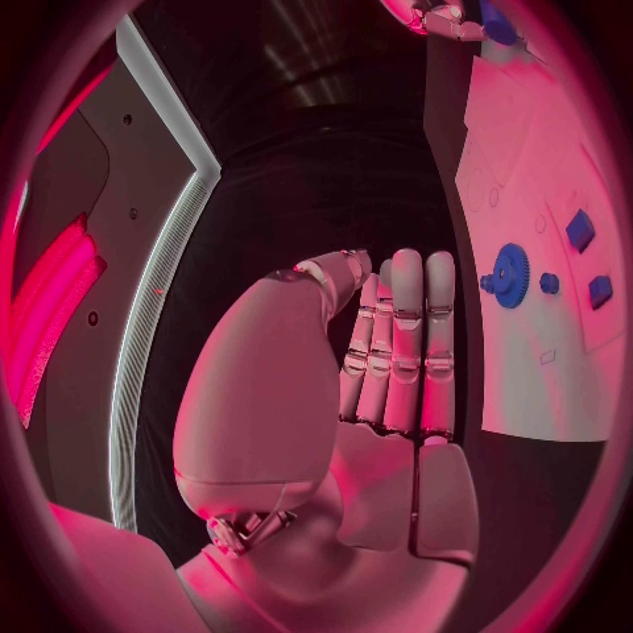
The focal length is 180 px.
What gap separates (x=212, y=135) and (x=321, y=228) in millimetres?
1527

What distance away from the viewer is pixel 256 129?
1.06 meters

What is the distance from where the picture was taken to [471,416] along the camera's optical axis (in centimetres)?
22.0

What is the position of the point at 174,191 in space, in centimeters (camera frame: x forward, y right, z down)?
(113.8, -129.0, -89.4)

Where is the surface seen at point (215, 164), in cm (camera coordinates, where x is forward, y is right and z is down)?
(136.0, -103.1, -121.7)

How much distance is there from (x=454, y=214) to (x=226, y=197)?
1.46 metres

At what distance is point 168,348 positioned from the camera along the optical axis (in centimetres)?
105.6

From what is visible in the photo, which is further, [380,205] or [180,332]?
[180,332]

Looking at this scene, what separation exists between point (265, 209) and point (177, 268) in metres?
0.97

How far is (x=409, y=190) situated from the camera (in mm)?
657

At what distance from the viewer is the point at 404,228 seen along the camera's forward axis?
0.63 meters

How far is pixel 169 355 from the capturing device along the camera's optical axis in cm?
103.4

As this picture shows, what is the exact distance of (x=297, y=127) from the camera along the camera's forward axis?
0.97m

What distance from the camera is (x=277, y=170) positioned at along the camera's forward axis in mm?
1003

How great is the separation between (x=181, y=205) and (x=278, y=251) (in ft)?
3.96

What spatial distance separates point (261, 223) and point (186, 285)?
2.383 ft

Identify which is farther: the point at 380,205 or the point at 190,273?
the point at 190,273

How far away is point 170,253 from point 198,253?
36.0 cm

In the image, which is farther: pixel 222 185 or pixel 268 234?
pixel 222 185

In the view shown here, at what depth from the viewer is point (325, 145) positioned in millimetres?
905

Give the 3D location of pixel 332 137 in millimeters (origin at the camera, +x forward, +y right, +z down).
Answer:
(899, 86, -889)
